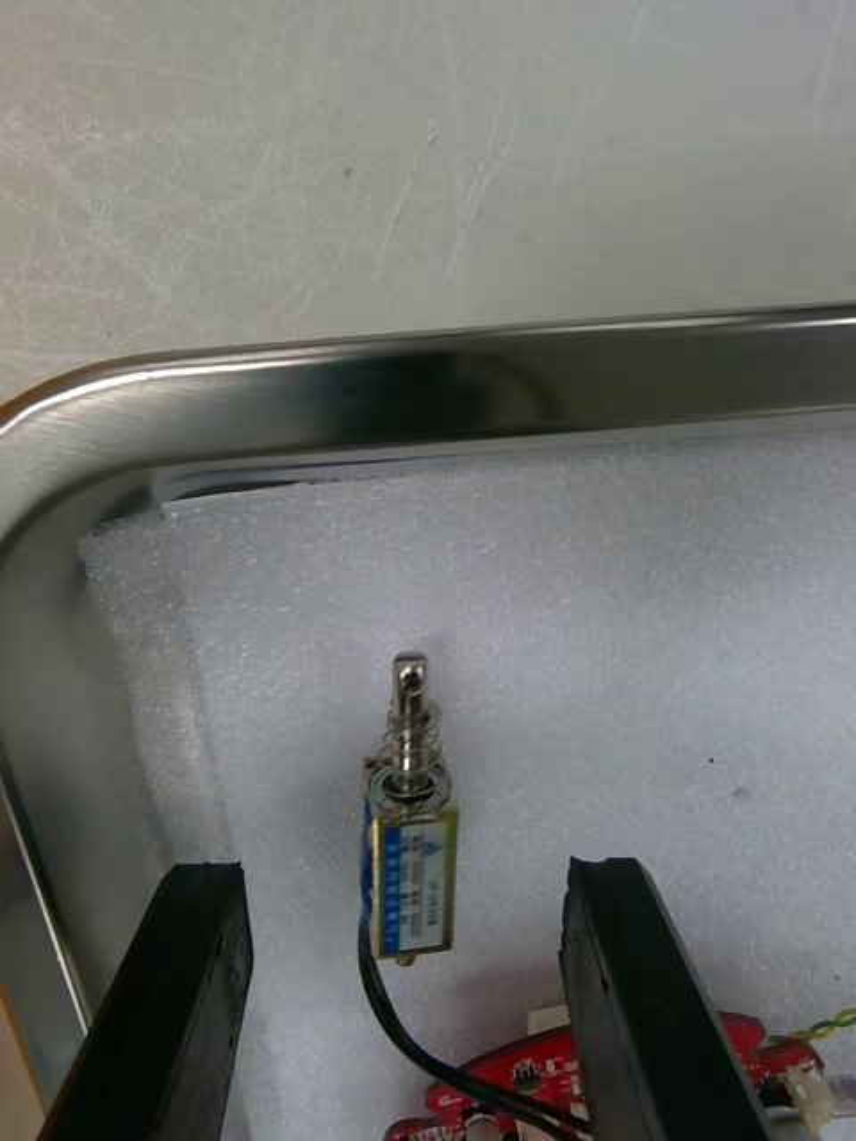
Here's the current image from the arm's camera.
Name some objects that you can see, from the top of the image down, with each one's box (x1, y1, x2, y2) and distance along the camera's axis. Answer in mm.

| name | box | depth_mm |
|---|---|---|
| metal tray | [0, 308, 856, 1041] | 77 |
| white foam sheet | [84, 431, 856, 1141] | 119 |
| metal solenoid | [364, 653, 458, 965] | 108 |
| red circuit board | [383, 1013, 822, 1141] | 129 |

